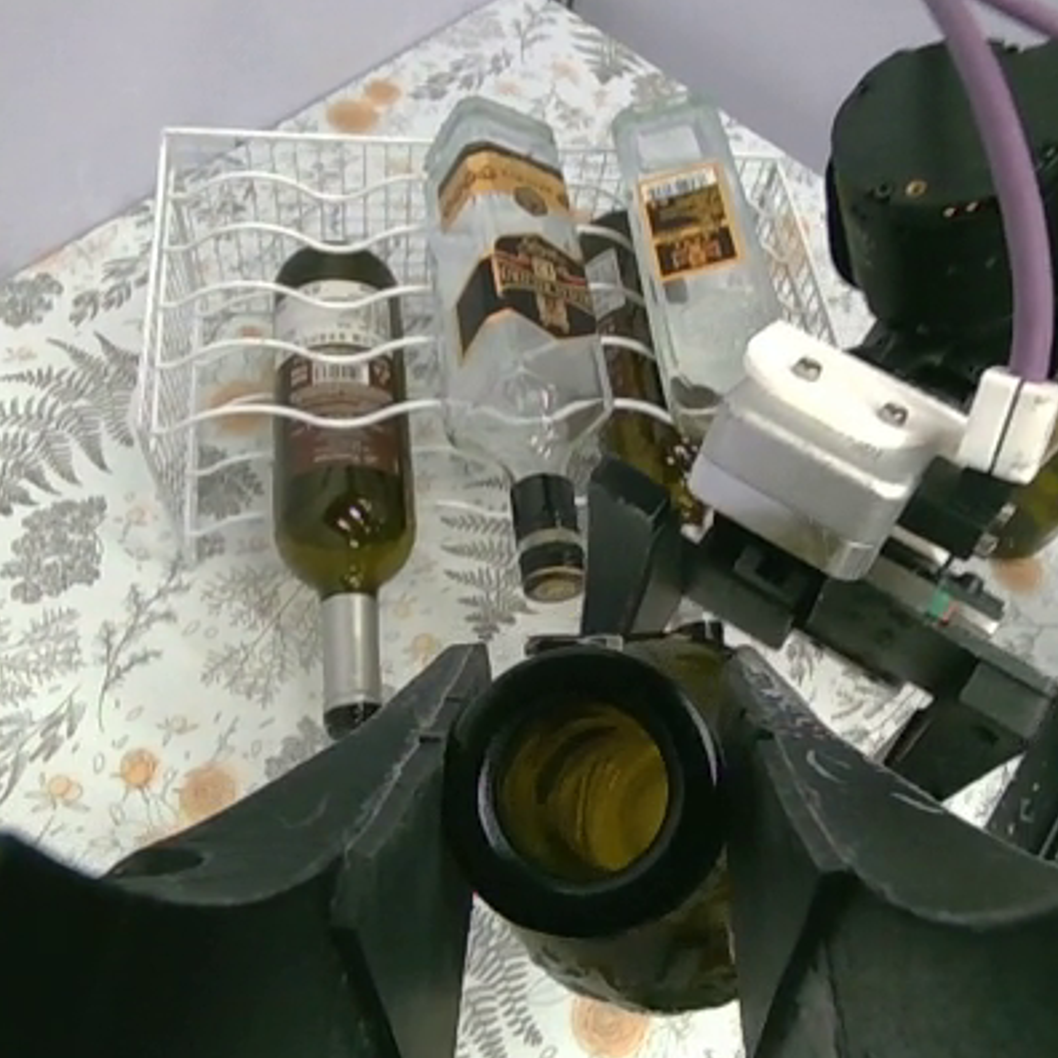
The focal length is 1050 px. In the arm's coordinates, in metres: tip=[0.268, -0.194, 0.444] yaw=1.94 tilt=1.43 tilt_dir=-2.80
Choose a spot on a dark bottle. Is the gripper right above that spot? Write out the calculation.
Dark bottle: pixel (586, 800)
Going straight down, the gripper lands at: (449, 1036)
Error right in the picture ≈ -0.004 m
Error up in the picture ≈ -0.025 m (measured parallel to the ground, though from here the point appears above the landing spot)
Picture right, in the arm's axes = (cos(yaw), sin(yaw)) = (cos(1.94), sin(1.94)) = (-0.361, 0.933)
Picture up, in the arm's axes = (-sin(yaw), cos(yaw)) = (-0.933, -0.361)
Move = error right × picture right + error up × picture up = -0.004 × (-0.361, 0.933) + (-0.025) × (-0.933, -0.361) = (0.025, 0.005) m
Target = tip + move = (0.268, -0.194) + (0.025, 0.005) = (0.293, -0.189) m
Distance to move = √(0.025² + 0.005²) = 0.025 m
Lined up (within 0.02 m)? 0.025 ≥ 0.02, so no
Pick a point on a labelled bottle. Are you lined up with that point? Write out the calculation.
Labelled bottle: pixel (693, 225)
Going straight down, the gripper lands at: (449, 1036)
Error right in the picture ≈ 0.083 m
Error up in the picture ≈ 0.360 m
Picture right, in the arm's axes = (cos(yaw), sin(yaw)) = (cos(1.94), sin(1.94)) = (-0.361, 0.933)
Picture up, in the arm's axes = (-sin(yaw), cos(yaw)) = (-0.933, -0.361)
Move = error right × picture right + error up × picture up = 0.083 × (-0.361, 0.933) + 0.360 × (-0.933, -0.361) = (-0.366, -0.053) m
Target = tip + move = (0.268, -0.194) + (-0.366, -0.053) = (-0.098, -0.247) m
Distance to move = √((-0.366)² + (-0.053)²) = 0.370 m
Lined up (within 0.02 m)? 0.370 ≥ 0.02, so no
